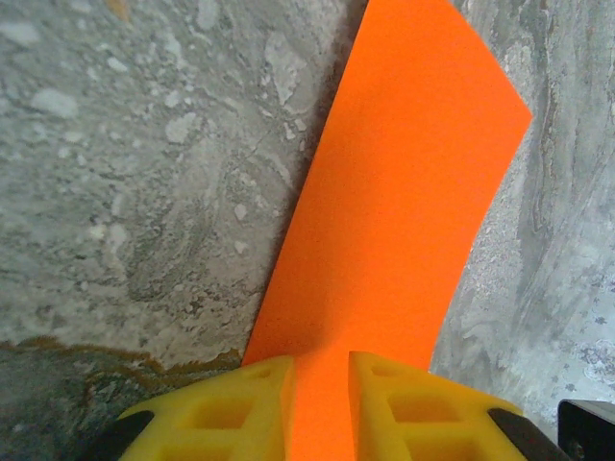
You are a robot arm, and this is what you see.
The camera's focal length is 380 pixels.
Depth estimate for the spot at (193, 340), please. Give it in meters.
0.070 meters
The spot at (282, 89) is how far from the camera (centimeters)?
6.6 centimeters
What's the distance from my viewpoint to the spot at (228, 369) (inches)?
3.1 inches
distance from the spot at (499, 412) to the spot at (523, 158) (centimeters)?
12.8 centimeters
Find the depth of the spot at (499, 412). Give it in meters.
0.061 meters
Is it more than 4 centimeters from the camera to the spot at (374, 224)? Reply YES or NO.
YES
